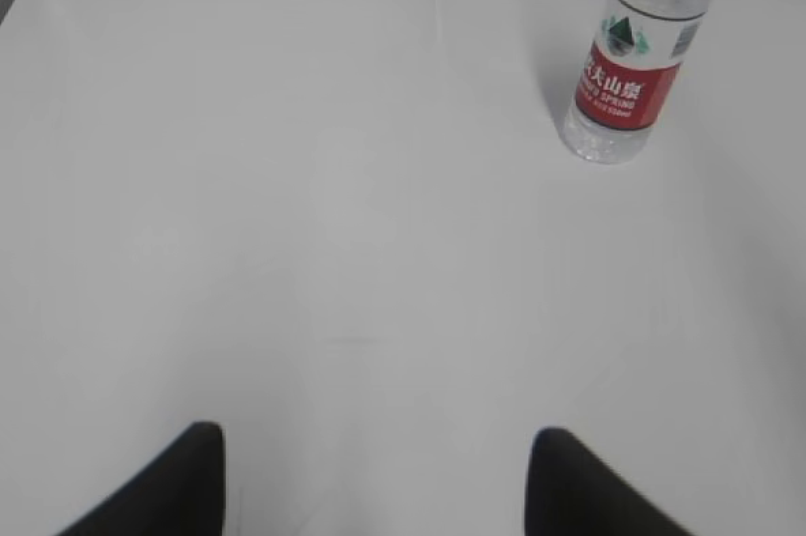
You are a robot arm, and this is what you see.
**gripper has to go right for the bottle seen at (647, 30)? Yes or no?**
Yes

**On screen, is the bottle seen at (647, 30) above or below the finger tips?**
Above

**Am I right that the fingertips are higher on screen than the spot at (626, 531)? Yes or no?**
Yes

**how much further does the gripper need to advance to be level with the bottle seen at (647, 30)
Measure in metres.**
0.352

